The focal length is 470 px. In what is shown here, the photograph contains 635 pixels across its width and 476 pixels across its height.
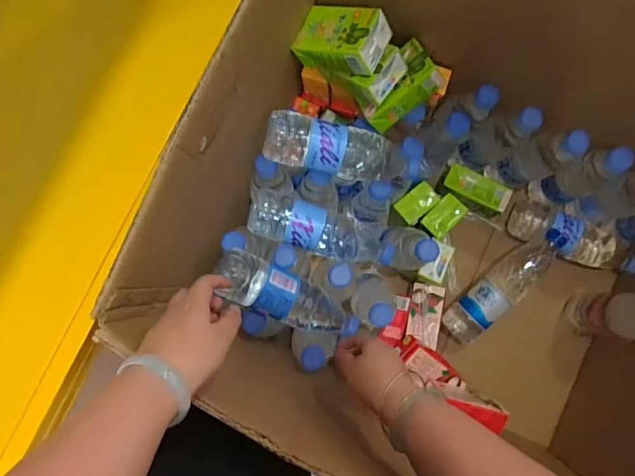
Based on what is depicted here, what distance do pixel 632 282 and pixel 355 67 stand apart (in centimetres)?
59.3

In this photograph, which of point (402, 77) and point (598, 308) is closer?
point (402, 77)

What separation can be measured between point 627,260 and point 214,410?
0.738 meters

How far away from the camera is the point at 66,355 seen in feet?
1.511

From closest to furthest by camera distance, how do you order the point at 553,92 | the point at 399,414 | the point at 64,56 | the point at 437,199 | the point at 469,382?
the point at 399,414 < the point at 64,56 < the point at 553,92 < the point at 437,199 < the point at 469,382

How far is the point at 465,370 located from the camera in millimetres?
900

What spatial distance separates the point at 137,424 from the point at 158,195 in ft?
0.664

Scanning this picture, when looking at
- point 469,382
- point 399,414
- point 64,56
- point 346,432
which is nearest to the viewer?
point 399,414

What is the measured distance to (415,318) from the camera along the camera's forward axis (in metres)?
0.806

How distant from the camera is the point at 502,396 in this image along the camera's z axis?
2.851ft

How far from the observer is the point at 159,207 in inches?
16.95

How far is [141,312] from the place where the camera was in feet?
1.564

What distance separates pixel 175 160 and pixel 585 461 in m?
0.749

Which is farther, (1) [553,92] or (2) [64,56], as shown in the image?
(1) [553,92]

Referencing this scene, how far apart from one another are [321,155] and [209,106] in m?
0.190

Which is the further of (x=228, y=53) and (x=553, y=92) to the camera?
(x=553, y=92)

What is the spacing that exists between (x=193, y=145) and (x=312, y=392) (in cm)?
32.4

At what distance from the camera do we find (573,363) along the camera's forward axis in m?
0.821

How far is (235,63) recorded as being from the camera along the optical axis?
0.455 metres

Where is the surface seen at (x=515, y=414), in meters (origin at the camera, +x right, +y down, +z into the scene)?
(0.357, 0.317, 0.853)

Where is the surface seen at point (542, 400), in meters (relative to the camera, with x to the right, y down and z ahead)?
(0.396, 0.285, 0.834)

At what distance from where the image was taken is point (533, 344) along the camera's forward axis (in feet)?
2.800

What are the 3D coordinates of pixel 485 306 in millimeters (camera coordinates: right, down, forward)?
(271, 111, 764)
